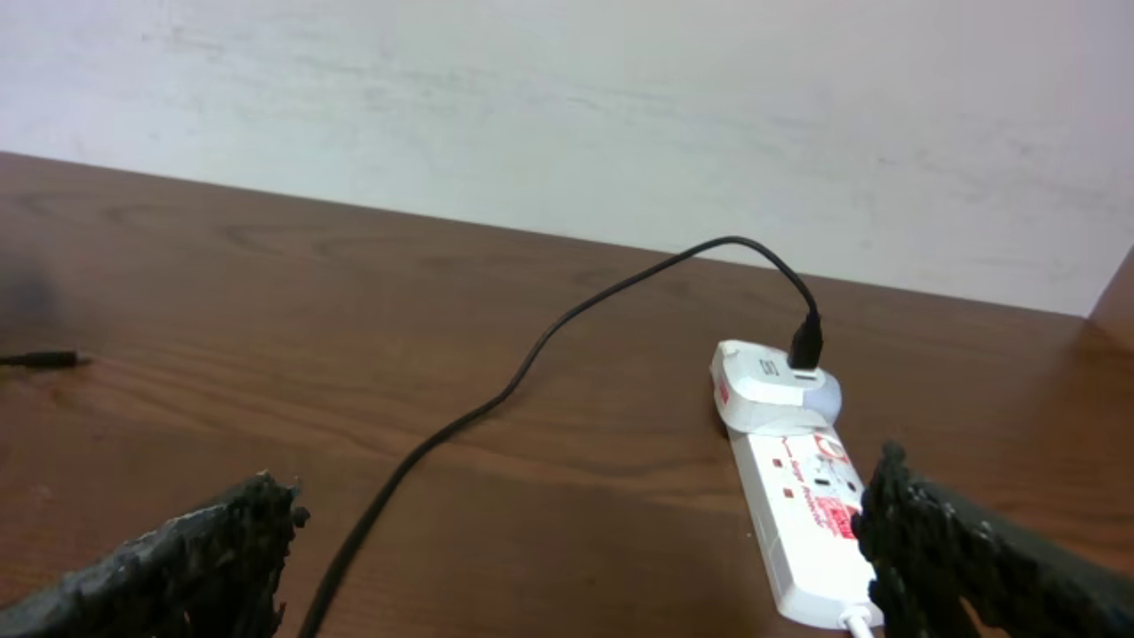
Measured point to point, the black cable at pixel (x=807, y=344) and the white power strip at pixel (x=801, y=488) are 8 cm apart.
